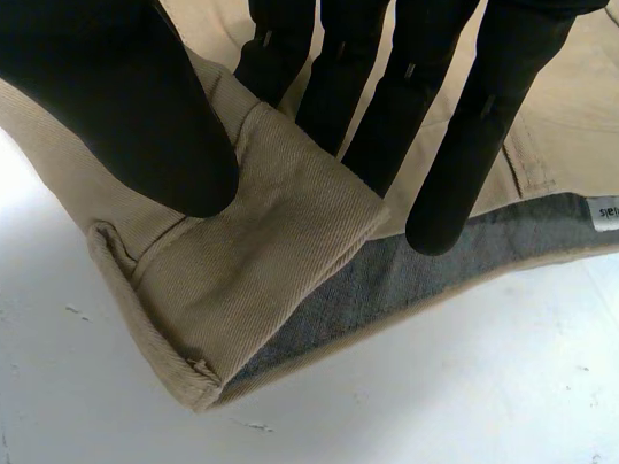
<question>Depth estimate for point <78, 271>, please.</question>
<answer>approximately 128 millimeters</answer>
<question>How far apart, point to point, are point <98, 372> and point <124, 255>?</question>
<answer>approximately 34 millimeters</answer>
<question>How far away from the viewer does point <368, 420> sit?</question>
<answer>approximately 148 millimeters</answer>
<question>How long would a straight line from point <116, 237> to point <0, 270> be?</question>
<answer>approximately 35 millimeters</answer>
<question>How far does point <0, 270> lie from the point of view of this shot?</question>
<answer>approximately 122 millimeters</answer>
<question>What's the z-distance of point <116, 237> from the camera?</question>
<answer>approximately 122 millimeters</answer>
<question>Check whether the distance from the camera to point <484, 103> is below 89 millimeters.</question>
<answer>no</answer>
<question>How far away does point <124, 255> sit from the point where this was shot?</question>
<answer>approximately 121 millimeters</answer>
